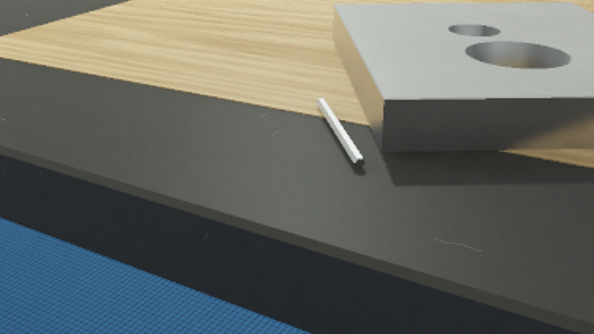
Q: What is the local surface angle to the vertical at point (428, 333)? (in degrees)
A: 0
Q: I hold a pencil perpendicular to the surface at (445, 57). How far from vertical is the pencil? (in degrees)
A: 0
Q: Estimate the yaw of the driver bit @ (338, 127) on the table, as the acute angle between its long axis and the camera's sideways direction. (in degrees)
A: 80
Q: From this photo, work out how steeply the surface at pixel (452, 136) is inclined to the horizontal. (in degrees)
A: 90
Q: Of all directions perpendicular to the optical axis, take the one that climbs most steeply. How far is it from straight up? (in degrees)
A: 25
